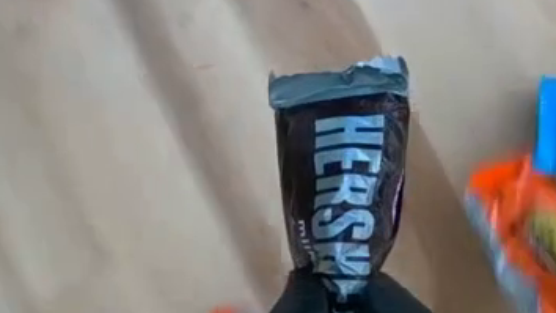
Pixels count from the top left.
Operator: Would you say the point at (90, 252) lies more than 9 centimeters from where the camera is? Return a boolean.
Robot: True
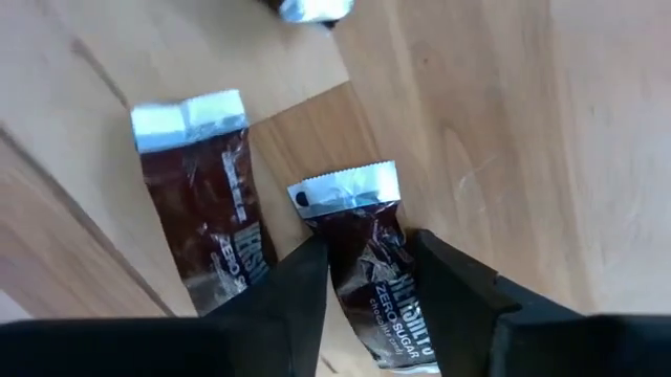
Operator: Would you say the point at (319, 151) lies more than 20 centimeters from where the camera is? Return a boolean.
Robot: False
